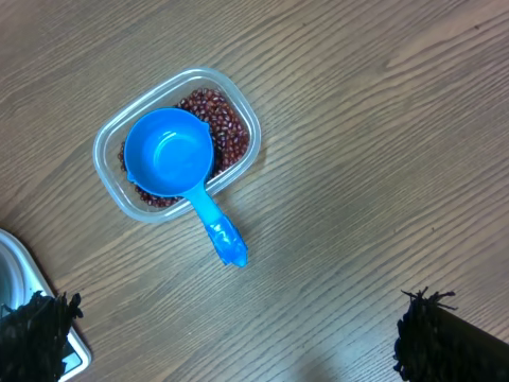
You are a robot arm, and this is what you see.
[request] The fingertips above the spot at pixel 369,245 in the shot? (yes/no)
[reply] no
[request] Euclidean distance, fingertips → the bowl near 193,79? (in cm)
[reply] roughly 29.5 cm
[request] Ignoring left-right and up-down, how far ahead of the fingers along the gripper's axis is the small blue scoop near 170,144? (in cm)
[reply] roughly 28.9 cm
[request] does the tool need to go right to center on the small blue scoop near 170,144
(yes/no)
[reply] no
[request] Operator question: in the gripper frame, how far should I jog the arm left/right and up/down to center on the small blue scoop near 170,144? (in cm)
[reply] 7.7 cm to the left, then 4.1 cm down
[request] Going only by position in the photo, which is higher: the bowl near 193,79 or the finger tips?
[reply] the bowl near 193,79
